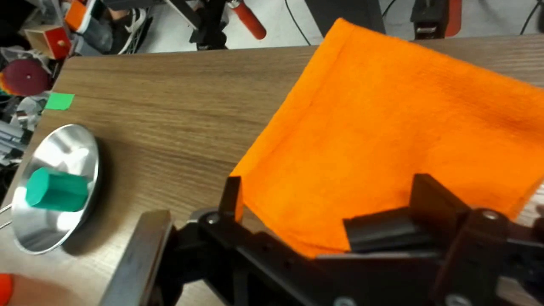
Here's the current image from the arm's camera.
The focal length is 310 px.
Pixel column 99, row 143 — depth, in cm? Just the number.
36.3
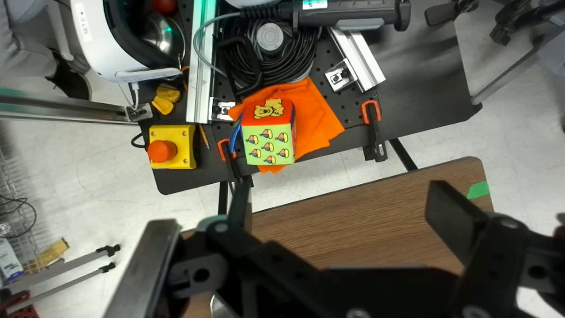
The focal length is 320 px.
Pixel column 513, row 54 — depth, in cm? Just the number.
115.3
